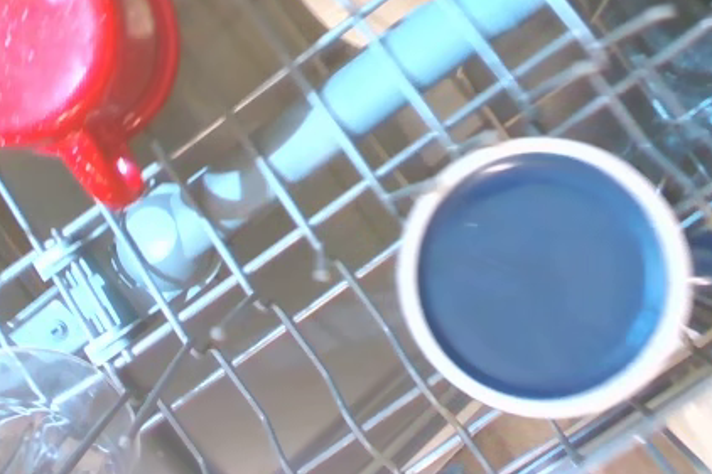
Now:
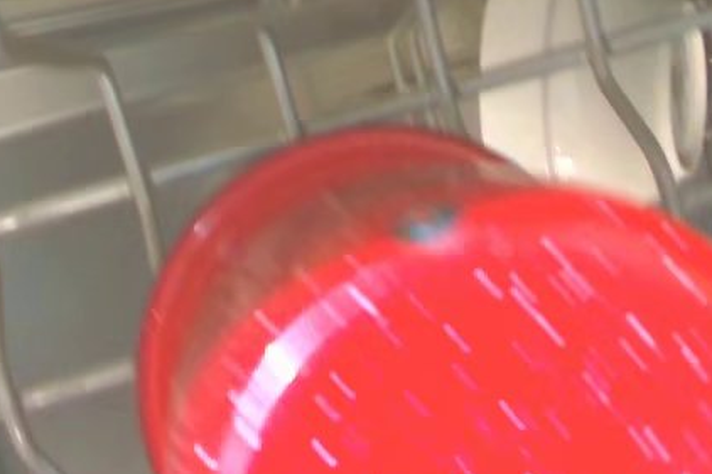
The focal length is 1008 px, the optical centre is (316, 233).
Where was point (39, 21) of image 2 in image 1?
out of view
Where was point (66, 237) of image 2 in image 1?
hidden
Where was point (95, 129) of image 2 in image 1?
hidden
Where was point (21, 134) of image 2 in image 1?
out of view
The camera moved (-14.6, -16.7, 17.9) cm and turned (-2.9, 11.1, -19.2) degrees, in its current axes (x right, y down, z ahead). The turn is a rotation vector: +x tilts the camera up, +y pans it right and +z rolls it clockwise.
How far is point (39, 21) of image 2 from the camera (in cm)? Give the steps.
Same point in image 1: out of view, so can't triangulate
Depth: about 38.1 cm
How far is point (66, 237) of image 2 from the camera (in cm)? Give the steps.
Same point in image 1: hidden, so can't triangulate
Depth: about 38.5 cm
